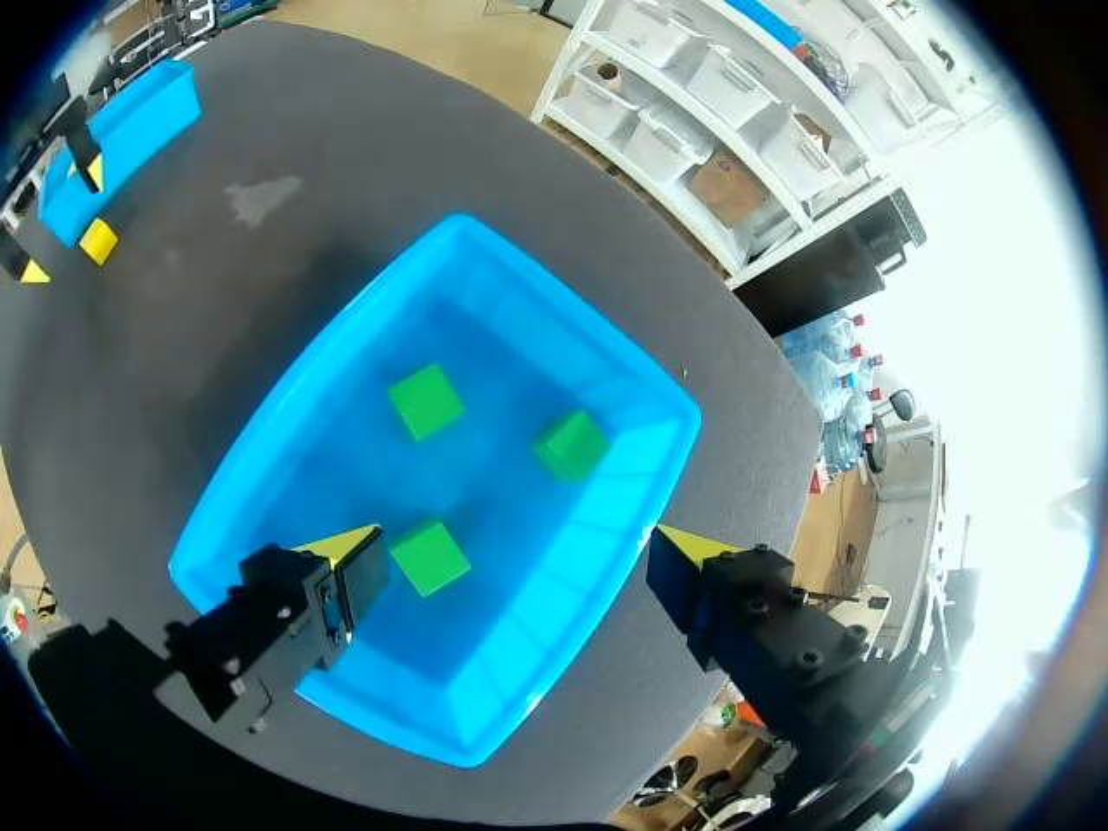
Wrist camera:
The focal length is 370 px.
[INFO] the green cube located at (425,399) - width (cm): 2.9
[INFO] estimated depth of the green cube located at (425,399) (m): 0.173
